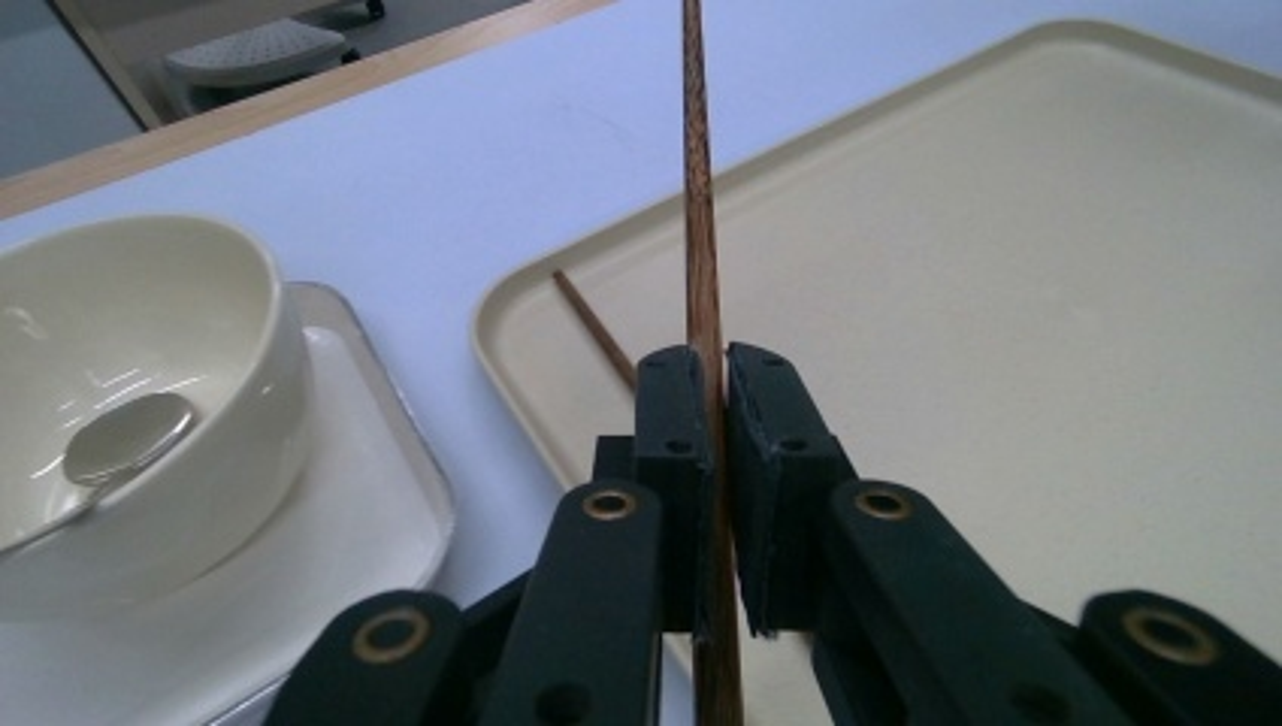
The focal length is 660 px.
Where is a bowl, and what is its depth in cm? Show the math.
Location: (149, 316)
Edge pixels: (155, 216), (155, 597)
Apparent size = 597 - 216 = 381 px
True size ≈ 11.4 cm
Distance from the camera = focal length * true size / apparent size = 660 * 11.4 / 381 = 19.7 cm
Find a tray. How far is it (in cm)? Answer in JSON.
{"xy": [1002, 243], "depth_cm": 26.1}
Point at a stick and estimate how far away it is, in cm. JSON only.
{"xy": [718, 691], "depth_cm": 8.0}
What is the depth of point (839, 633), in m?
0.073
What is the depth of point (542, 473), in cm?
21.2
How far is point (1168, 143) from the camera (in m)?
0.294
